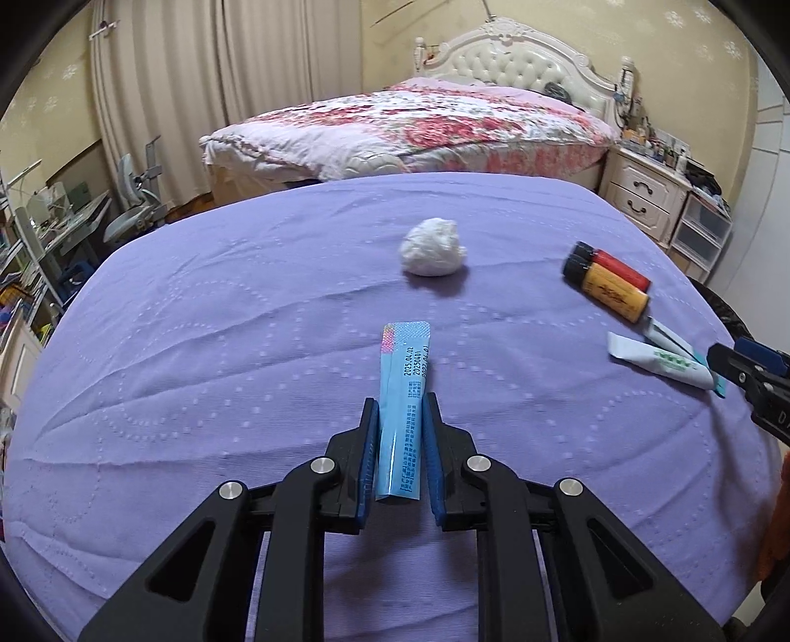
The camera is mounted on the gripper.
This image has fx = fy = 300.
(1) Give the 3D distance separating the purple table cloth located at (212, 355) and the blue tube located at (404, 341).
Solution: approximately 12.4 cm
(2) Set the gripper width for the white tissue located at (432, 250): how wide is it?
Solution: approximately 3.9 cm
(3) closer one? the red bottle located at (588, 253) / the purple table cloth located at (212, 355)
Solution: the purple table cloth
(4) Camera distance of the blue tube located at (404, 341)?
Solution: approximately 14.1 cm
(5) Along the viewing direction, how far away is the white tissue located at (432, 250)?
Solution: approximately 18.5 cm
